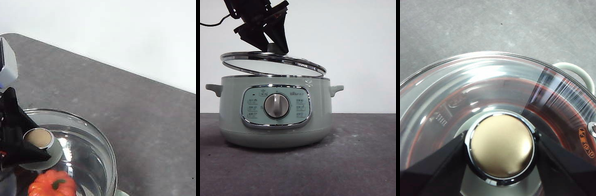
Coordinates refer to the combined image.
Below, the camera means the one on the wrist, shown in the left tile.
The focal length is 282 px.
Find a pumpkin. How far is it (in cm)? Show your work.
Location: (52, 193)
Endpoints: (27, 194), (76, 194)
Size in the image = 76 - 27 = 49 px
True size ≈ 7.7 cm
Distance = focal length × true size / size in the image = 282 × 7.7 / 49 = 44.3 cm
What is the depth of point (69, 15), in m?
0.86
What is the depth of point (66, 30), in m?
0.91
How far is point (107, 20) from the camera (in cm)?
81.2
